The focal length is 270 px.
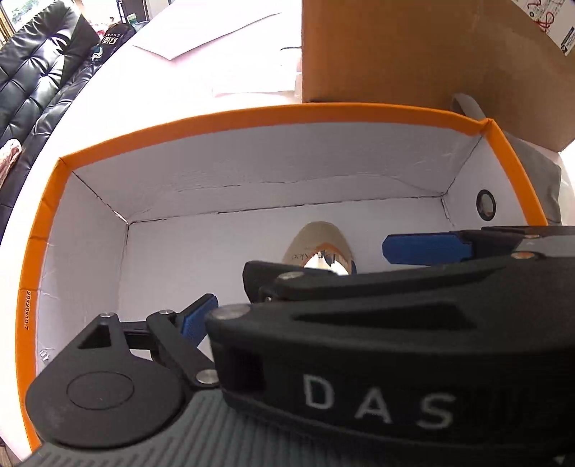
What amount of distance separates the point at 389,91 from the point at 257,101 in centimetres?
14.0

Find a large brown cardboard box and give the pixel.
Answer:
(413,50)

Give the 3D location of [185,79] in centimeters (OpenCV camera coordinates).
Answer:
(-13.5, -20.5, 29.5)

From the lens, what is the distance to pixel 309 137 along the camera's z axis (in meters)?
0.147

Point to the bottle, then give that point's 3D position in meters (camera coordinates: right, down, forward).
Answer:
(318, 247), at (0.020, 0.009, 0.172)

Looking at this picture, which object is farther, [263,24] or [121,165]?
[263,24]

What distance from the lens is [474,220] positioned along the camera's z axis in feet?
0.554

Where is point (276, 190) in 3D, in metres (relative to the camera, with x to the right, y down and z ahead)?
(-0.008, -0.032, 0.195)

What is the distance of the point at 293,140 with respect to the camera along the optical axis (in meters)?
0.149

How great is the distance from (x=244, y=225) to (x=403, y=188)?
0.131 meters

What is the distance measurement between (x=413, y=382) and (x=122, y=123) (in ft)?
1.206

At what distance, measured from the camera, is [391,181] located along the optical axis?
194 millimetres

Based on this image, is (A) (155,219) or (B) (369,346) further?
(A) (155,219)

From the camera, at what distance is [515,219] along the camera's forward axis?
12.2cm

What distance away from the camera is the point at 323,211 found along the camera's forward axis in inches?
8.26

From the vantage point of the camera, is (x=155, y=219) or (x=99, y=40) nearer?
(x=155, y=219)

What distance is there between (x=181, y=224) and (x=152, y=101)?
0.195 m

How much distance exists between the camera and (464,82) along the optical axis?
0.194 meters

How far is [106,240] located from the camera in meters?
0.180
